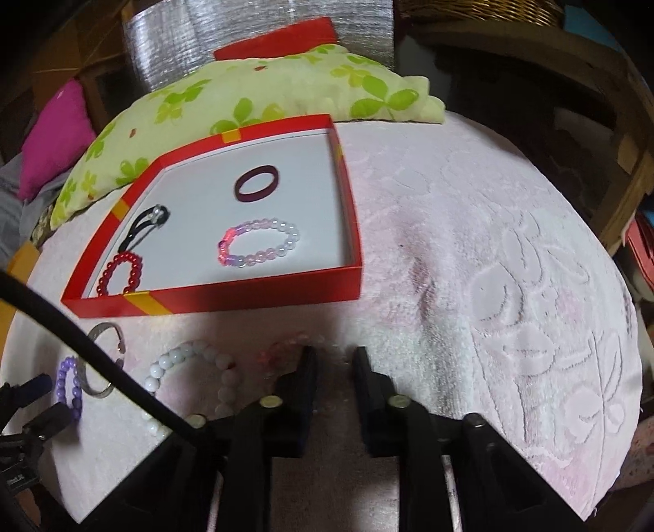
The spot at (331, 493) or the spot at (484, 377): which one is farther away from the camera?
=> the spot at (484, 377)
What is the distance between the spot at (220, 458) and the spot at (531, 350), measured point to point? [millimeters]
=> around 173mm
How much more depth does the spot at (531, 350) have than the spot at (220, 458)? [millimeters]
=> around 55mm
